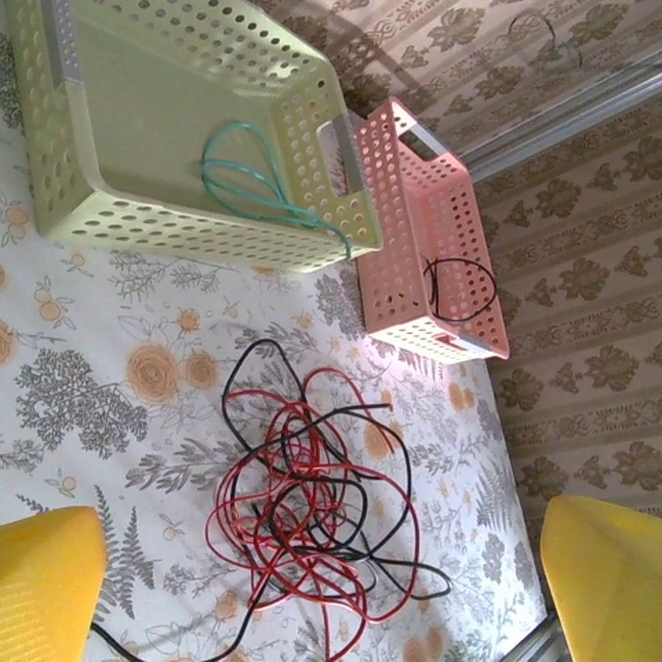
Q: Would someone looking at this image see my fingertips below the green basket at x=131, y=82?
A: yes
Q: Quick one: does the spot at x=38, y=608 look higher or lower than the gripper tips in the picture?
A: lower
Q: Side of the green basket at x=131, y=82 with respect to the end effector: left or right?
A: left
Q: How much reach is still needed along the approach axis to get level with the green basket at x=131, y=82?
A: 399 mm
